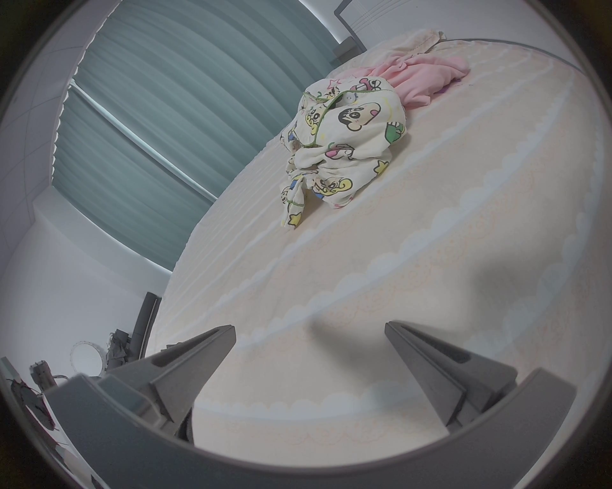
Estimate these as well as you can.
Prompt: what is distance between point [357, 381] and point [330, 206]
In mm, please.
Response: 163 mm or so.

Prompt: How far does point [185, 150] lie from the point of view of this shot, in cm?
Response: It's 116.7 cm away.

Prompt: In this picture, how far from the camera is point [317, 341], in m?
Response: Approximately 0.114 m.

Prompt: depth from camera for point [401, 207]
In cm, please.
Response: Close to 12.4 cm.

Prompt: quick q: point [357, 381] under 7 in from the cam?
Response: Yep.

